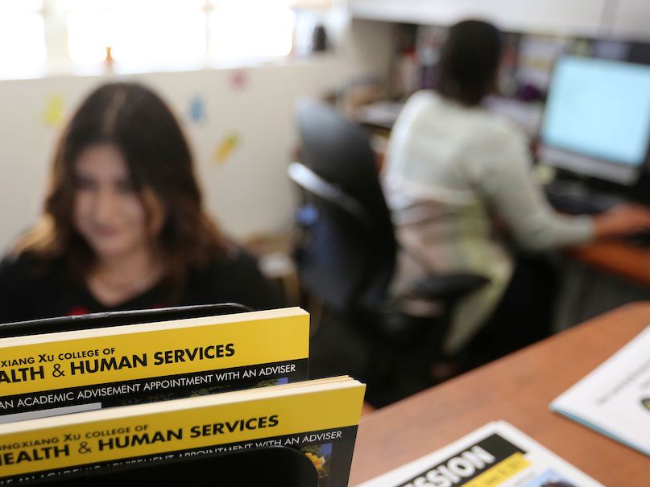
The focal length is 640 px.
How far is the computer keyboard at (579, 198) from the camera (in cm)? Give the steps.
Opposite edges: (544, 186), (619, 203)
Physical size: about 26.0 cm
Size in pixels = sqrt((619 - 544)^2 + (203 - 186)^2) = 77 px
Distance from the camera = focal length * physical size / size in pixels = 640 * 26.0 / 77 = 216.1 cm
